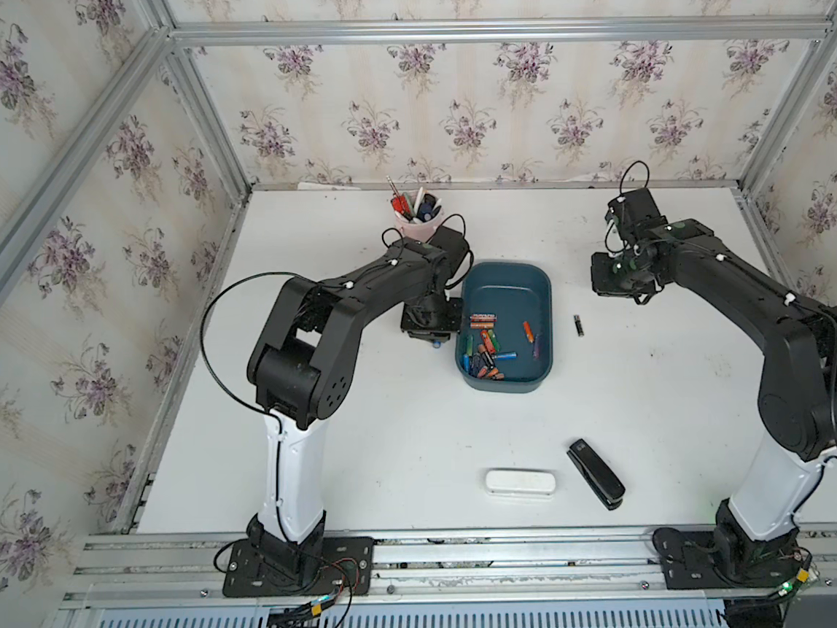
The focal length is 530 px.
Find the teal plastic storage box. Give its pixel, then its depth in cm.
(523, 326), 98.7 cm
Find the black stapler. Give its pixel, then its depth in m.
(596, 475), 0.793 m
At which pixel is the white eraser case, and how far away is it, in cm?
(523, 482), 79.0 cm
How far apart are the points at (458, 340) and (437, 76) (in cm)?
52.6
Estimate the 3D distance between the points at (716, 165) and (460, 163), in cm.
60.1
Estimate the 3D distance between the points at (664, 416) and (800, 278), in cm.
47.0
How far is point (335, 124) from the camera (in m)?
1.142
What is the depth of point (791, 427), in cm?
50.0
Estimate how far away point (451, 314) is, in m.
0.894
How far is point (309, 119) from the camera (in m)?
1.129
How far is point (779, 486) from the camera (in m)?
0.574
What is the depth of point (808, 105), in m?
1.075
